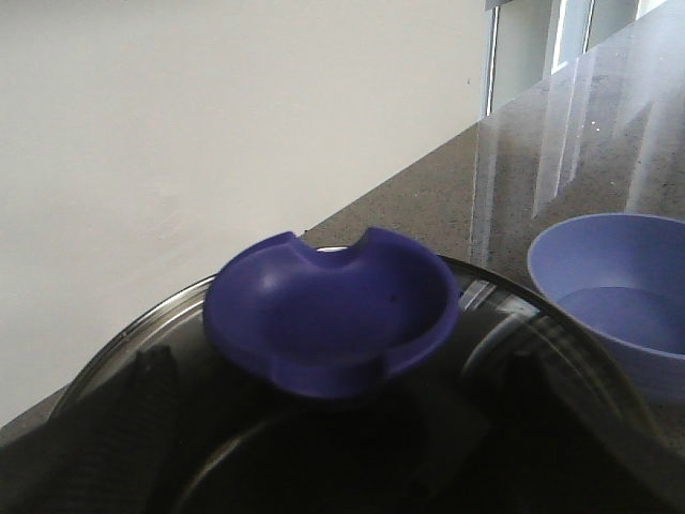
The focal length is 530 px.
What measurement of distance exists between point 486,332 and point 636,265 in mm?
274

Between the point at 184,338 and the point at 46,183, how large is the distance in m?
0.19

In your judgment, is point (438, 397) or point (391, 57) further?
point (391, 57)

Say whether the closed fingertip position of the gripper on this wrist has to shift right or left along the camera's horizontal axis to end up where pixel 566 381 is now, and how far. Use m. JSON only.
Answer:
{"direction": "right", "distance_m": 0.041}

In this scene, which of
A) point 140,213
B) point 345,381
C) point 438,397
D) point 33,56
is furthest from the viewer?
point 140,213

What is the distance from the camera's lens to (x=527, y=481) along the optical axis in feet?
0.32

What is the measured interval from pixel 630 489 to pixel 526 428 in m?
0.03

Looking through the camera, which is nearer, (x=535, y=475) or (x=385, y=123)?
(x=535, y=475)

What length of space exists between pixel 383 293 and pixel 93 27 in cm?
27.1

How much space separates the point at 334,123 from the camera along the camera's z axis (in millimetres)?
504

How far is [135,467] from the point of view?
0.285 feet

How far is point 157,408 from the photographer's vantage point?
0.310ft

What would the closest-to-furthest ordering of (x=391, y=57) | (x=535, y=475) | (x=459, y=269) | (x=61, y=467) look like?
1. (x=61, y=467)
2. (x=535, y=475)
3. (x=459, y=269)
4. (x=391, y=57)

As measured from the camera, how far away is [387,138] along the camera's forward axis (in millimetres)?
582

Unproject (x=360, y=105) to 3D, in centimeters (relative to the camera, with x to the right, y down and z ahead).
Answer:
(1.7, -13.0, 52.6)

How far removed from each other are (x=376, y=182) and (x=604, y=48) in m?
0.68

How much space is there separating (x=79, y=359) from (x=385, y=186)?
1.149 feet

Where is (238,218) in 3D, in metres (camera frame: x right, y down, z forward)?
(-0.089, -0.014, 0.445)

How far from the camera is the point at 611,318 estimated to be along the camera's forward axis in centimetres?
37.5

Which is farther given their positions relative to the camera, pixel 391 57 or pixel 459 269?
pixel 391 57

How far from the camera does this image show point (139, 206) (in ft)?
1.21

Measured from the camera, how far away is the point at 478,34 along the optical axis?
668 millimetres

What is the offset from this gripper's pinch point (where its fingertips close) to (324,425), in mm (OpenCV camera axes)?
(-6, 29, 56)

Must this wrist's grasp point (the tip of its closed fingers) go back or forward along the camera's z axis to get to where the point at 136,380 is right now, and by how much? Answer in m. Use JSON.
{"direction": "back", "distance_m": 0.024}

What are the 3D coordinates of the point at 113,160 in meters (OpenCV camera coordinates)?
(-0.149, -0.049, 0.346)

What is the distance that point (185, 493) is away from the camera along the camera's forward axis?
17.0 cm

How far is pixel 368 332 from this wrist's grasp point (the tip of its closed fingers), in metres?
0.02
